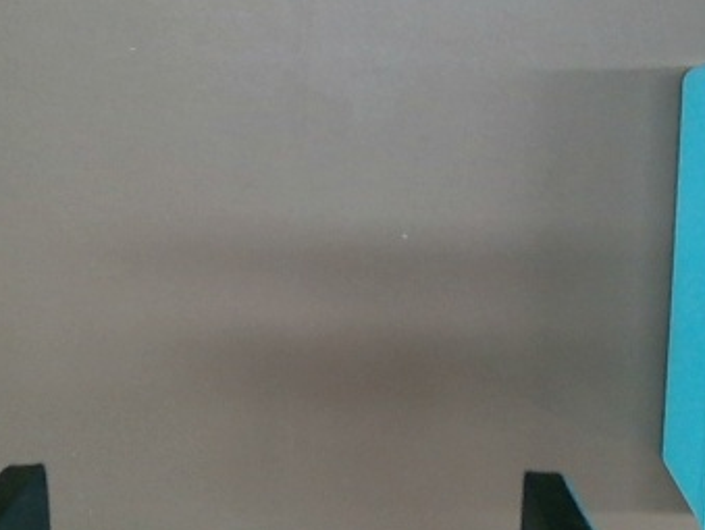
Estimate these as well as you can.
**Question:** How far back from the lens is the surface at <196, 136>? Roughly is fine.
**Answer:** 23 in

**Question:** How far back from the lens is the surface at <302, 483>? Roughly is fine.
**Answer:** 25 in

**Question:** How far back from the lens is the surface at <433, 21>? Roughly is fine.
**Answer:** 22 in

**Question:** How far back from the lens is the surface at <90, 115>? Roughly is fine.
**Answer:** 23 in

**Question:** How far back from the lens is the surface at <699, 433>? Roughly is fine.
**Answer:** 21 in

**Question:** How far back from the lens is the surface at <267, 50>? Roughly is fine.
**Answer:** 22 in

